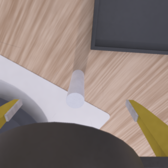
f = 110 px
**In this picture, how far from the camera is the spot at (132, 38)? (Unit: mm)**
176 millimeters

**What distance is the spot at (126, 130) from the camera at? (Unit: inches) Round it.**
10 inches

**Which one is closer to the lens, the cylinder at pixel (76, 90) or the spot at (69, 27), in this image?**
the cylinder at pixel (76, 90)

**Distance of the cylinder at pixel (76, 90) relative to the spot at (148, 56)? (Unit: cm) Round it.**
14 centimeters

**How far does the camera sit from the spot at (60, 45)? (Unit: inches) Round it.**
7 inches

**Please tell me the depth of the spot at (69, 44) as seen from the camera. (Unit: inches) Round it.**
7 inches

